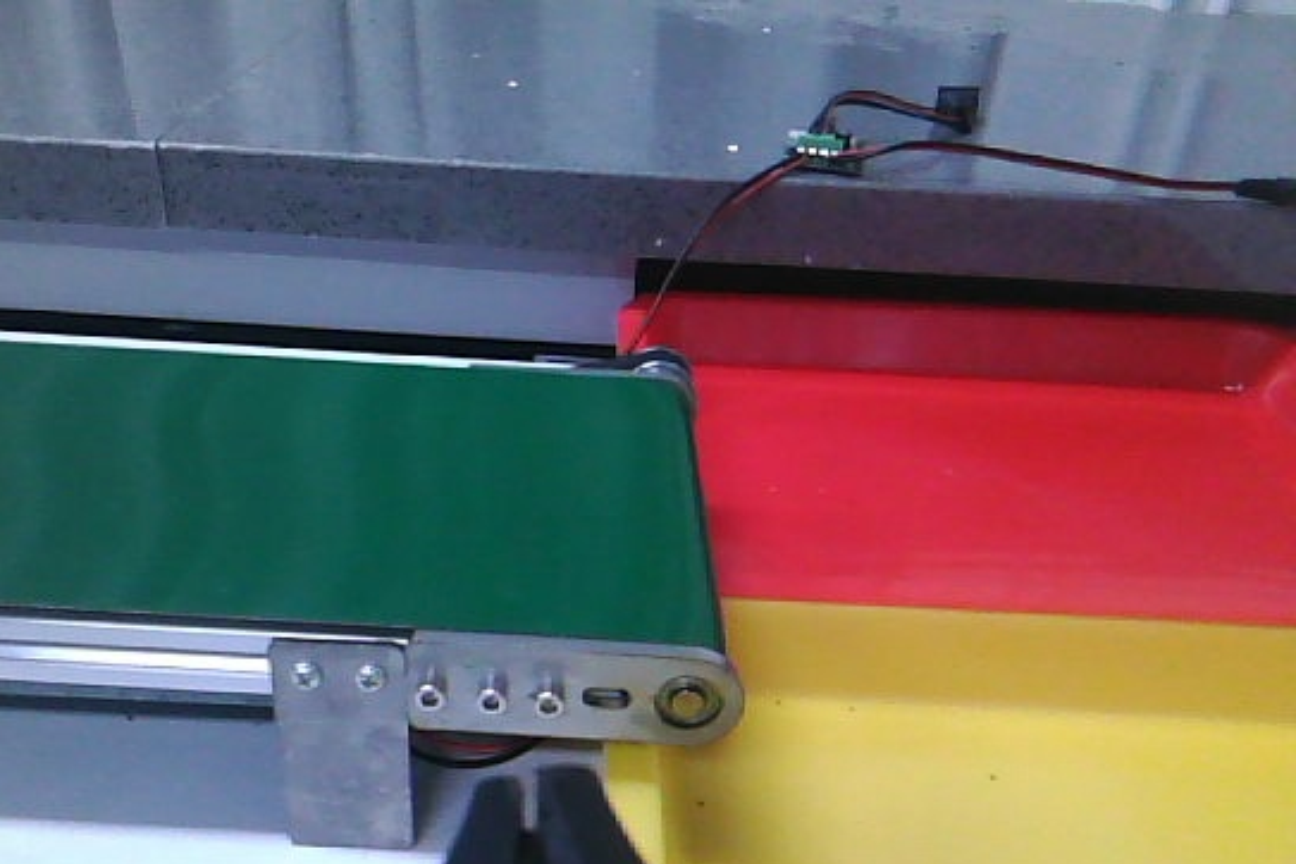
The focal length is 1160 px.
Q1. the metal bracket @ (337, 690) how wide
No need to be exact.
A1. 3 cm

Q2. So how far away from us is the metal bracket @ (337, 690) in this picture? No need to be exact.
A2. 29 cm

